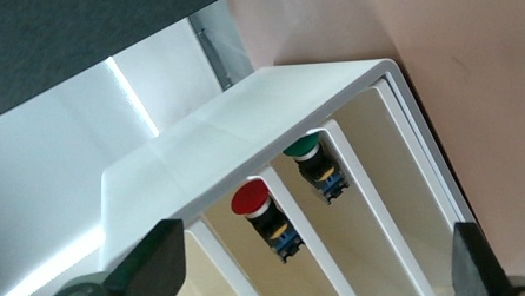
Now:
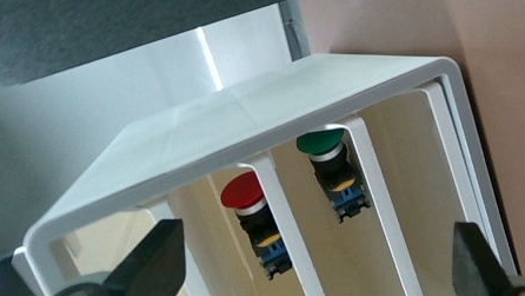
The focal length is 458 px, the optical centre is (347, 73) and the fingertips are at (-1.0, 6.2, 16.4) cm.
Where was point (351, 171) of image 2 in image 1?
[329, 162]
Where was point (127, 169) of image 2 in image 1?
[153, 203]
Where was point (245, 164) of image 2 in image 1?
[254, 176]
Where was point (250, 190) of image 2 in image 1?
[256, 196]
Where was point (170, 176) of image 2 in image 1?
[202, 198]
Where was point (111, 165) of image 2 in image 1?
[128, 205]
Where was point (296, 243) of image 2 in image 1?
[306, 229]
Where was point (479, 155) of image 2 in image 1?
[427, 131]
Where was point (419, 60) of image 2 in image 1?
[366, 63]
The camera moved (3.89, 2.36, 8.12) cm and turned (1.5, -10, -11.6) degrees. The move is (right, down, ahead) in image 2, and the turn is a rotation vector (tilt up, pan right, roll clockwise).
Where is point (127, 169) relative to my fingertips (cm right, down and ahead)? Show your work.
Same point in image 1: (153, 203)
Lens distortion: small
Corrected for the turn = (153, 203) rotated by (-1.5, 10, 11.6) degrees = (219, 176)
Parallax in x = 219 − 127 = 92 px
Pixels from centre = 219 − 347 = -128 px
Depth = (focal length × move right − pixels from centre × move ahead) / parallax = (458 × 3.89 − (-128) × 8.12) / 92 = (1781.62 − (-1039.36)) / 92 = 2820.98 / 92 = 30.7 cm
Right of the camera ≈ -14.9 cm
Down from the camera ≈ 6.5 cm
Offset = (right, down, depth) − fingertips = (-14.9, 6.5, 30.7) − (-1.0, 6.2, 16.4) = (-13.9, 0.3, 14.3) cm
Between the fingers? no
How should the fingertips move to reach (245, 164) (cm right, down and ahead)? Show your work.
Same point in image 1: (254, 176)
Lens distortion: small
Corrected for the turn = (254, 176) rotated by (-1.5, 10, 11.6) degrees = (315, 174)
Parallax in x = 315 − 245 = 70 px
Pixels from centre = 315 − 347 = -32 px
Depth = (focal length × move right − pixels from centre × move ahead) / parallax = (458 × 3.89 − (-32) × 8.12) / 70 = (1781.62 − (-259.84)) / 70 = 2041.46 / 70 = 29.2 cm
Right of the camera = (x − centre x) × depth / focal length = (245 − 347) × 29.2 / 458 = -6.5 cm
Down from the camera = (y − centre y) × depth / focal length = (164 − 73) × 29.2 / 458 = 5.8 cm
Offset = (right, down, depth) − fingertips = (-6.5, 5.8, 29.2) − (-1.0, 6.2, 16.4) = (-5.5, -0.4, 12.8) cm
Between the fingers? no
